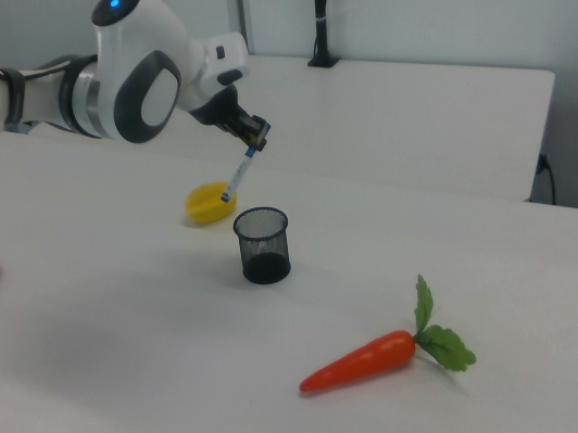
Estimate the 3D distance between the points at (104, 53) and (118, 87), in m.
0.045
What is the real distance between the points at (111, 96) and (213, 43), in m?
0.182
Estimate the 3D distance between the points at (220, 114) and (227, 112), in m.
0.012
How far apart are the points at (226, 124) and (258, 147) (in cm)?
9.5
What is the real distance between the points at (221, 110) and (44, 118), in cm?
23.9
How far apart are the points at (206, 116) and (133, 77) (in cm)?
17.5
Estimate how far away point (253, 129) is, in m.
0.941
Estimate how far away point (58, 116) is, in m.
0.829
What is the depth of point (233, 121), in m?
0.947
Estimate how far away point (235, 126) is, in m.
0.971
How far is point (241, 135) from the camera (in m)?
0.988
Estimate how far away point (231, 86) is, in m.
0.926
